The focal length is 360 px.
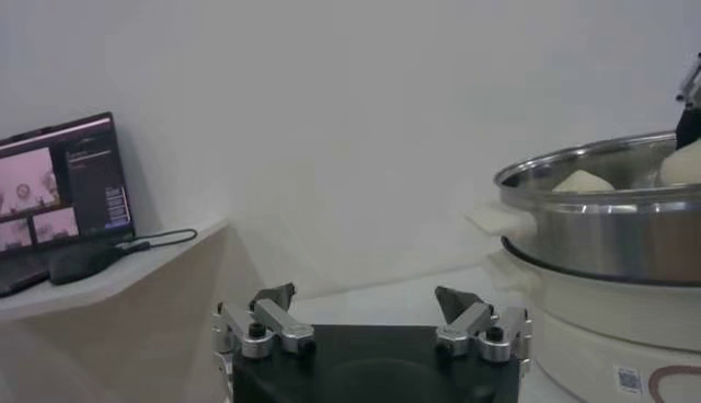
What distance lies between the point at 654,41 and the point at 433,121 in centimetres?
39.0

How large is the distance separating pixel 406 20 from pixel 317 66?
18.0 centimetres

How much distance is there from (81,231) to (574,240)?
0.84m

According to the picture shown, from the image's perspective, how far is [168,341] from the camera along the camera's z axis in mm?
803

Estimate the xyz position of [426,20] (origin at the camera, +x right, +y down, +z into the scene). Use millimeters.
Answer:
(132, -325, 639)

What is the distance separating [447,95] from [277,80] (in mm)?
318

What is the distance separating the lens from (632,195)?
0.27 meters

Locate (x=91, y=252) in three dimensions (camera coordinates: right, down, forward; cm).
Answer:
(-37.5, 7.1, 51.3)

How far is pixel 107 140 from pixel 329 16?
493 mm

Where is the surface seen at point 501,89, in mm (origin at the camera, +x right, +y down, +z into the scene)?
(269, -206, 649)

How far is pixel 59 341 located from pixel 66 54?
637 millimetres

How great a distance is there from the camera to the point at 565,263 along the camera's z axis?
0.32m

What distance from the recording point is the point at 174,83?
0.69 m

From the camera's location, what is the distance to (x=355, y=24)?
0.65 m

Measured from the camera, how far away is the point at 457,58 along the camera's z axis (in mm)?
646

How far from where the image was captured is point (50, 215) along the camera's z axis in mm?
724

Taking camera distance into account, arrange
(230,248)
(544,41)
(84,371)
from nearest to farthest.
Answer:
(544,41)
(230,248)
(84,371)

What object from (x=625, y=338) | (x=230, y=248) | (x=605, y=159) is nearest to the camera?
(x=625, y=338)

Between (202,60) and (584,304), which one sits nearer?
(584,304)

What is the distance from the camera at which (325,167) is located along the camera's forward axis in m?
0.70

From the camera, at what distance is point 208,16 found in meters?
0.67

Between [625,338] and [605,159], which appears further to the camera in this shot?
[605,159]
